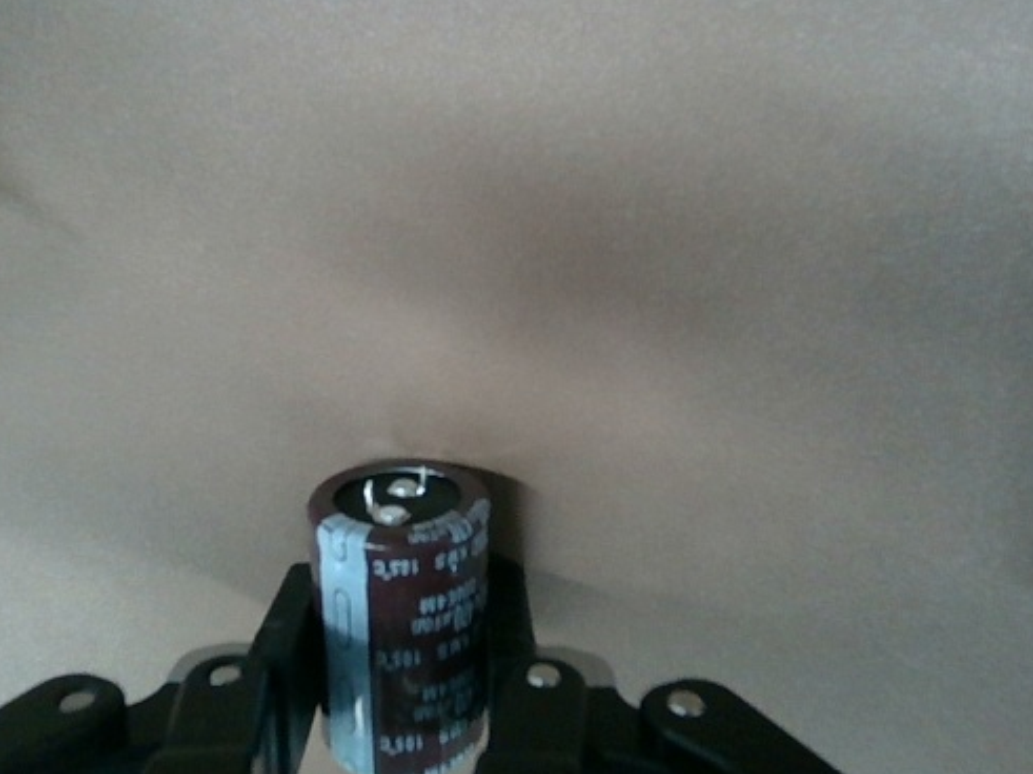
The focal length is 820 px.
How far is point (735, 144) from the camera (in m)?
0.121
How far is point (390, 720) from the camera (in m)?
0.132
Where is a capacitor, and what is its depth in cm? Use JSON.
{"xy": [402, 617], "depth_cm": 12.7}
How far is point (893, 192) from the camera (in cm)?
11.9
